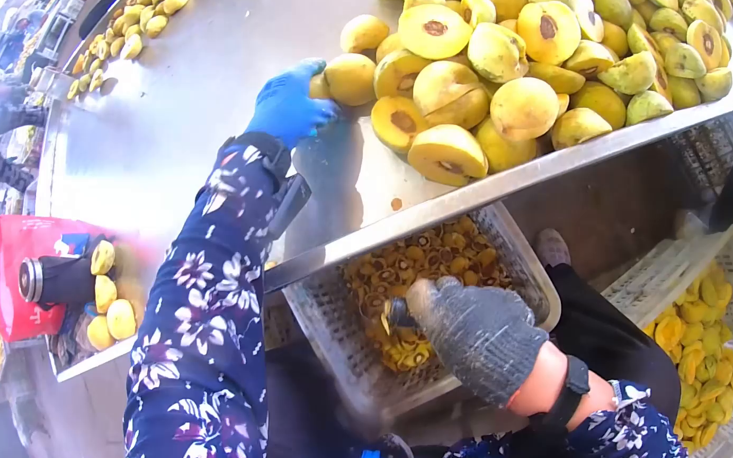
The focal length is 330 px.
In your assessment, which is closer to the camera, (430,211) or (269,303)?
(430,211)

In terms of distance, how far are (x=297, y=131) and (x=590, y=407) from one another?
33.4cm

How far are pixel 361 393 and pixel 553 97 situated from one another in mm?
491

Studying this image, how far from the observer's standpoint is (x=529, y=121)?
236mm

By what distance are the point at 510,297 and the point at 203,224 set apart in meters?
0.252

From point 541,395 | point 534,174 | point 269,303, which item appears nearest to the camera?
point 541,395

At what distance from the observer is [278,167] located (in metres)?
0.263

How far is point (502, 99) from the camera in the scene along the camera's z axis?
245mm

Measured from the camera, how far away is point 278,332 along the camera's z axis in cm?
62.1

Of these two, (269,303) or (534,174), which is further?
(269,303)

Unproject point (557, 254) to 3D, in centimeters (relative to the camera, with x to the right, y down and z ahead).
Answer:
(40.2, 4.4, 59.9)

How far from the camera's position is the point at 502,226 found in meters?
0.439

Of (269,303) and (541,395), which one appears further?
(269,303)

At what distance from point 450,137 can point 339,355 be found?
388mm

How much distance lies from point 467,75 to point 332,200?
0.195m

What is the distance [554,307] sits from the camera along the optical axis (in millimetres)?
389

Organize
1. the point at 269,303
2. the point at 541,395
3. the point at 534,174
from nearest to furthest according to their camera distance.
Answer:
the point at 541,395, the point at 534,174, the point at 269,303

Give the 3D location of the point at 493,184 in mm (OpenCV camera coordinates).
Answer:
(108, -40, 262)

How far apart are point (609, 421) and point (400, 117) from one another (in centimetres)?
32.9

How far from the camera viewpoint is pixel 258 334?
0.784 feet

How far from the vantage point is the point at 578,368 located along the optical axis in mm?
192

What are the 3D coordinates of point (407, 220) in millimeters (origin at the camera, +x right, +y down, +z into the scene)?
(36, -8, 287)

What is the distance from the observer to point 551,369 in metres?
0.195
